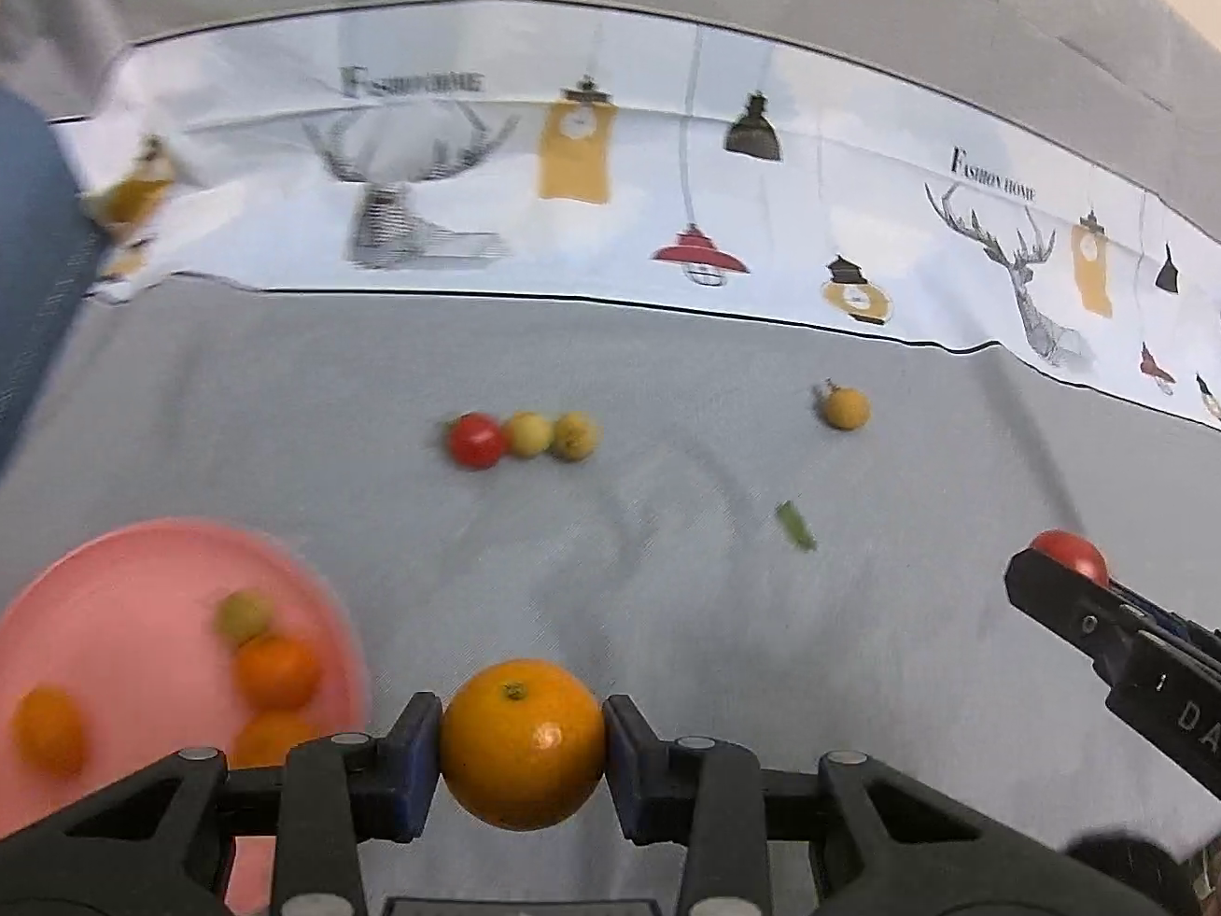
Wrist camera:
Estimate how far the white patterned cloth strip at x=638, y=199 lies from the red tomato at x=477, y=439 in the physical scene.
approximately 305mm
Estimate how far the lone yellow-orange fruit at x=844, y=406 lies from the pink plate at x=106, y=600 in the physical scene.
approximately 450mm
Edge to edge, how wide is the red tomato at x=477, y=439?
approximately 33mm
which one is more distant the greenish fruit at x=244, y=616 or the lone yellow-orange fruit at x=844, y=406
the lone yellow-orange fruit
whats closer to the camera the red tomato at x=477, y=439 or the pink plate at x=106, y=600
the pink plate
